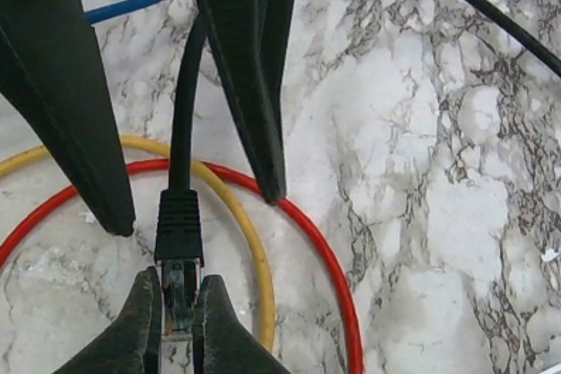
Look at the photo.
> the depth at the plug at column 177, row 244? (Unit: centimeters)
Close to 15.0 cm.
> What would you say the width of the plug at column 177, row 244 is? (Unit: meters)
It's about 0.012 m across.
